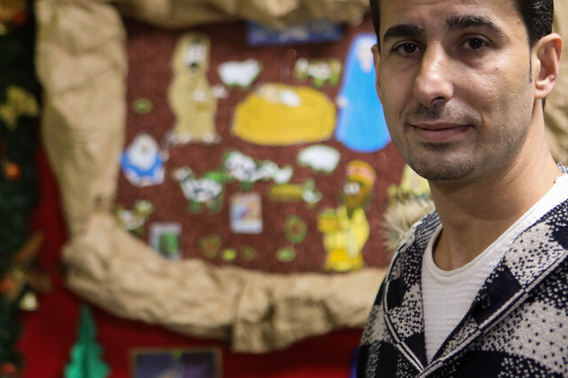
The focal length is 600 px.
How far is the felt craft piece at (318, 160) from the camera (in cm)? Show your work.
Edges: (298, 153), (339, 162)
Real size ≈ 16.1 cm
Size in pixels = √((339 − 298)² + (162 − 153)²) = 42 px
Depth = focal length × real size ÷ size in pixels = 600 × 16.1 ÷ 42 = 230.0 cm
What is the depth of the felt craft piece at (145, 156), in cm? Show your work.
Edges: (142, 133), (142, 186)
Real size ≈ 20.8 cm
Size in pixels = 186 − 133 = 53 px
Depth = focal length × real size ÷ size in pixels = 600 × 20.8 ÷ 53 = 235.5 cm
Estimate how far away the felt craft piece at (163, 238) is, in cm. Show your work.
Edges: (165, 222), (166, 258)
Real size ≈ 13.5 cm
Size in pixels = √((166 − 165)² + (258 − 222)²) = 36 px
Depth = focal length × real size ÷ size in pixels = 600 × 13.5 ÷ 36 = 225.0 cm
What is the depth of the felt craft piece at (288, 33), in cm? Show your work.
Edges: (246, 34), (342, 31)
Real size ≈ 37.0 cm
Size in pixels = √((342 − 246)² + (34 − 31)²) = 96 px
Depth = focal length × real size ÷ size in pixels = 600 × 37.0 ÷ 96 = 231.2 cm
